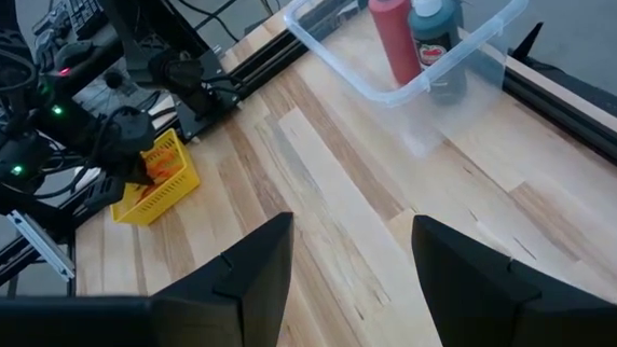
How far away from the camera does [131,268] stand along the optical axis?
583 millimetres

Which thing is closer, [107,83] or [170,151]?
[170,151]

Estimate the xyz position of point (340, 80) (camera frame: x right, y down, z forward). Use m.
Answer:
(0.054, -0.156, 0.584)

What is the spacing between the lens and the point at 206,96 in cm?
64.8

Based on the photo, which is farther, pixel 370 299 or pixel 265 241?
pixel 370 299

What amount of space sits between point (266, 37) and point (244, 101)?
16.7 centimetres

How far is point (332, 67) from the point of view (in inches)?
15.07

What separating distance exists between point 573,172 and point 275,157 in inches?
15.44

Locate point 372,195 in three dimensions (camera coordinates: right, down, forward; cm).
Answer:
(8.4, 2.9, 45.6)

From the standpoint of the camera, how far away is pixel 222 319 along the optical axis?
5.3 centimetres

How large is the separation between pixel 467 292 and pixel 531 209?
0.356 m

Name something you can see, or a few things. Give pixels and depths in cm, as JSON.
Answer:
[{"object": "red bottle", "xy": [394, 31], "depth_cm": 42.7}]

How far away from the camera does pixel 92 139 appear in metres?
0.495

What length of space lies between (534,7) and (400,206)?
5.366 ft

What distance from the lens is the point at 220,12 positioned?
2.730m

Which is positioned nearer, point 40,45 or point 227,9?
point 40,45

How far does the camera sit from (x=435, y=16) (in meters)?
0.361

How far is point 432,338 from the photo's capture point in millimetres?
350
